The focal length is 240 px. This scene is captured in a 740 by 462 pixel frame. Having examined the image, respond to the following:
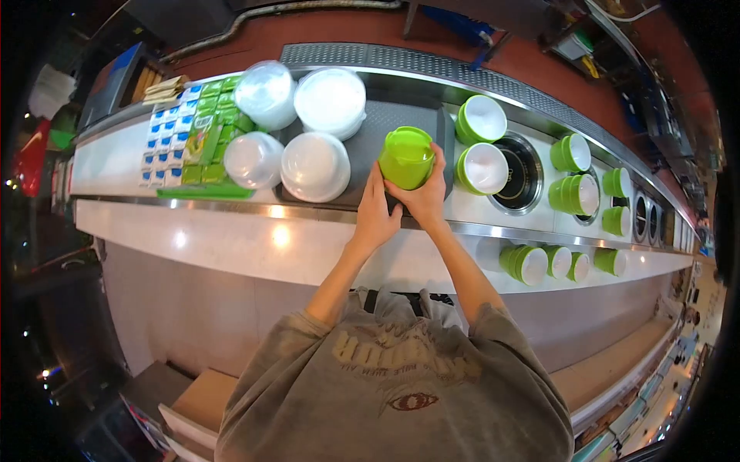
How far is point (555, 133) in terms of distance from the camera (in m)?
0.55

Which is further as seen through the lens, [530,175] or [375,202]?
[530,175]

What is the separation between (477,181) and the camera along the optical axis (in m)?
0.49

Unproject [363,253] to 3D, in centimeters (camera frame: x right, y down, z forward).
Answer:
(-1.4, 4.4, 40.0)

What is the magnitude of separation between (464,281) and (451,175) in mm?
247

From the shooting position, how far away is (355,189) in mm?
537

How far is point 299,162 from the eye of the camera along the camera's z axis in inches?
14.97

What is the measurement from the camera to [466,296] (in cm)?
39.4

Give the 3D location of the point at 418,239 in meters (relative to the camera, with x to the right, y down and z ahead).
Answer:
(0.138, 0.036, 0.697)

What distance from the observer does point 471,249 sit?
0.70 m

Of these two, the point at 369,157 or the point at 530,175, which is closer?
the point at 369,157

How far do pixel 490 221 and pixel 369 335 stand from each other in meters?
0.42

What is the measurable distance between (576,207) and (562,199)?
0.05 meters

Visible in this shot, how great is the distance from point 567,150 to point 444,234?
48.3 cm

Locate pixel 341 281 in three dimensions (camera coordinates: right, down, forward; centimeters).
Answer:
(-5.1, 9.1, 39.1)

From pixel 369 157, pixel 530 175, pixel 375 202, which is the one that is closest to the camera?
pixel 375 202

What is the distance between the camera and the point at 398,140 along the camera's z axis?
403 mm

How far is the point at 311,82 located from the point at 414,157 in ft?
0.83

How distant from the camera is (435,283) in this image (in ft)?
2.29

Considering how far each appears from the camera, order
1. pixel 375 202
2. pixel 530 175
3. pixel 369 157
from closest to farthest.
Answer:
1. pixel 375 202
2. pixel 369 157
3. pixel 530 175

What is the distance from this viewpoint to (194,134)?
1.161 ft

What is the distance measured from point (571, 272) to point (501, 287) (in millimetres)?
292
